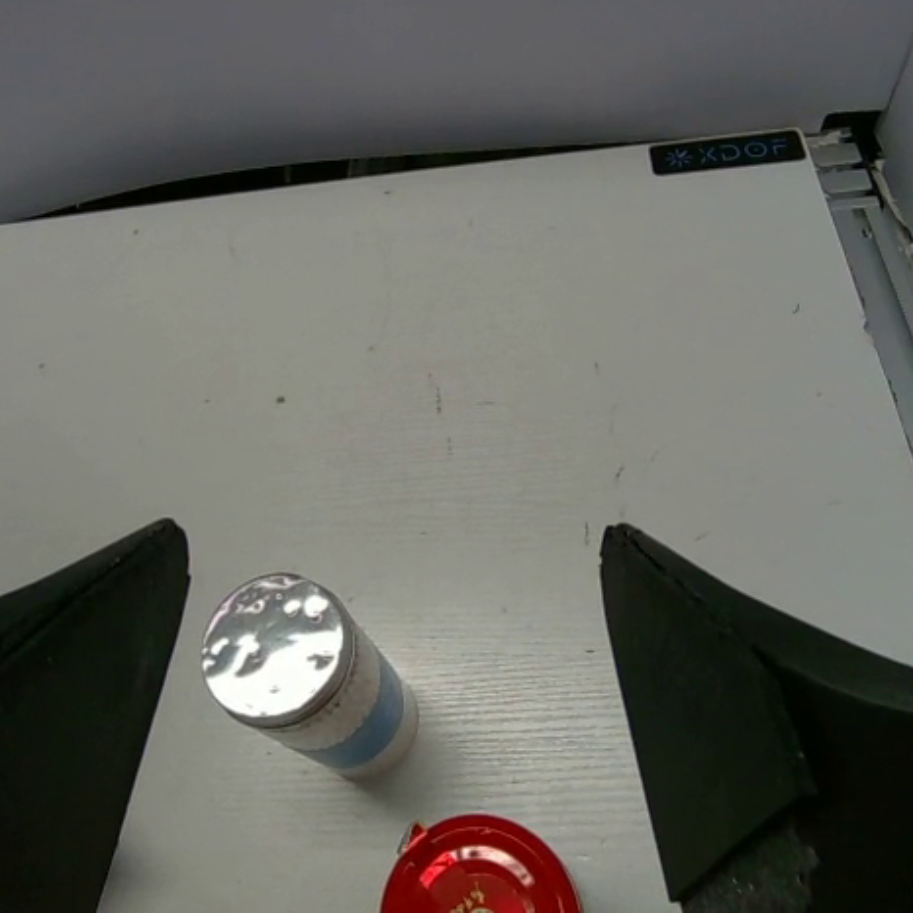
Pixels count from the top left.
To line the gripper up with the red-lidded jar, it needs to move 2 centimeters right.
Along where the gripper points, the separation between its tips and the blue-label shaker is 3 centimeters.
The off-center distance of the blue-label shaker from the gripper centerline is 4 centimeters left.
